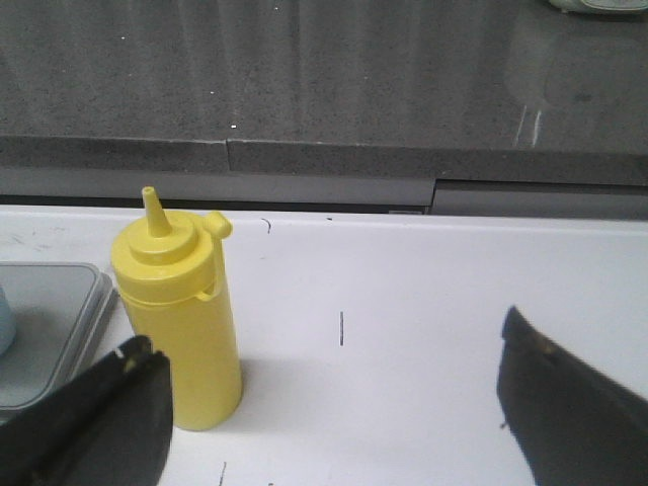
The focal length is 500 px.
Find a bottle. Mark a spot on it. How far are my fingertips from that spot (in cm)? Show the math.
Where the fingertips would meet: pixel (333, 368), depth ≈ 11.7 cm
Bottle: pixel (167, 253), depth ≈ 27.0 cm
Ahead = object depth - fingertip depth = 27.0 - 11.7 = 15.3 cm
Right of the fingertips ≈ -8.6 cm
Down from the fingertips ≈ -2.0 cm
Straight-line distance = √(ahead² + right² + down²) = √(15.3² + (-8.6)² + (-2.0)²) = 17.7 cm
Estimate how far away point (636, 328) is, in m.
0.453
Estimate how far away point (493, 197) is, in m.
0.563
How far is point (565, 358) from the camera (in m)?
0.094
